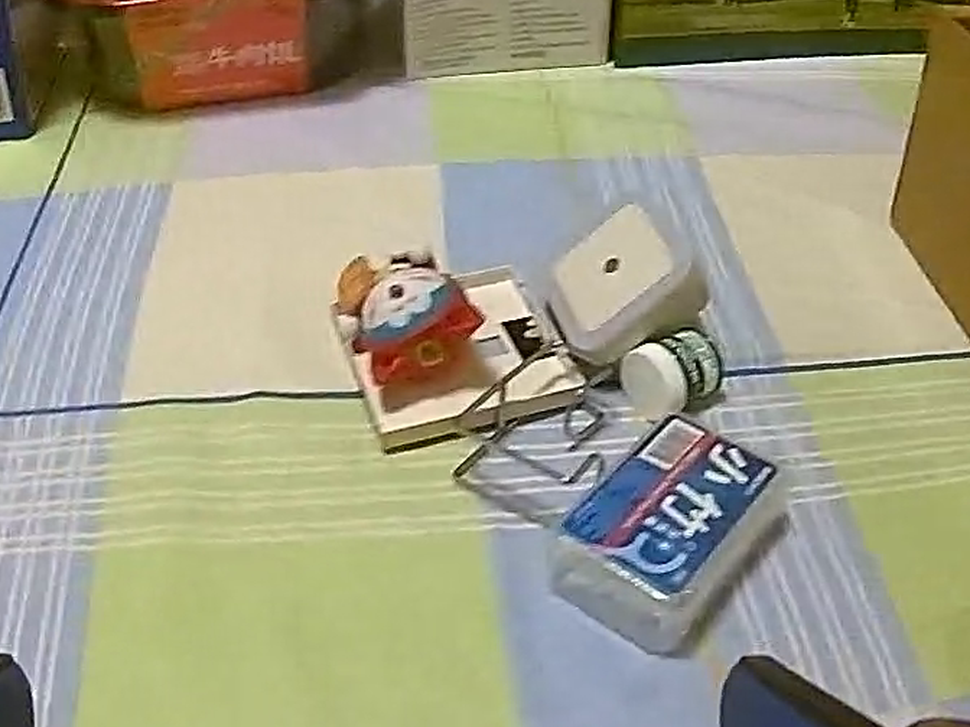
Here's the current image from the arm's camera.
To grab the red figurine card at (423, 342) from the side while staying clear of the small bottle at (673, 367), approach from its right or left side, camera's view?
left
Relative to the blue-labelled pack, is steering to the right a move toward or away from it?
toward
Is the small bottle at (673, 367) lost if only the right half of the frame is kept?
no
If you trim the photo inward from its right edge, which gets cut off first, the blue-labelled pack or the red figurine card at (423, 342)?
the blue-labelled pack
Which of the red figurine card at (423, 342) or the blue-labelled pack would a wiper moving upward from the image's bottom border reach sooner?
the blue-labelled pack
